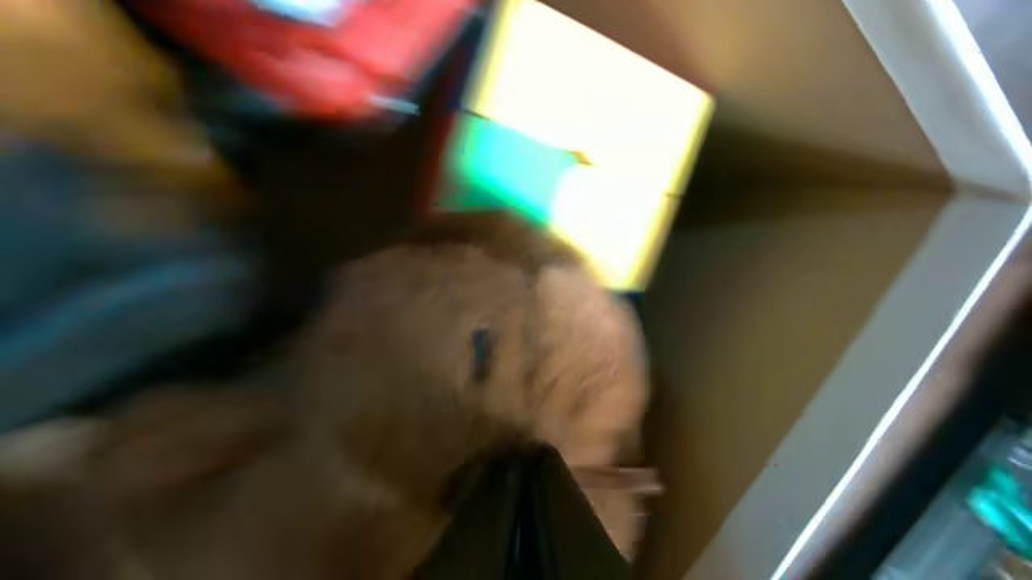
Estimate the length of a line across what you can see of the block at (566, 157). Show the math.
True size ≈ 4.3 cm
Endpoints: (535, 221), (622, 47)
Apparent size = √((622 − 535)² + (221 − 47)²) = 195 px
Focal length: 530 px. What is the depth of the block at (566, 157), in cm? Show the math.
Depth = focal length × true size / apparent size = 530 × 4.3 / 195 = 11.7 cm
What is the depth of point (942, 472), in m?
0.247
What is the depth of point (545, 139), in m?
0.115
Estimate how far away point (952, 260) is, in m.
0.098
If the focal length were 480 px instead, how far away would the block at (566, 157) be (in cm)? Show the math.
Depth = focal length × true size / apparent size = 480 × 4.3 / 195 = 10.6 cm
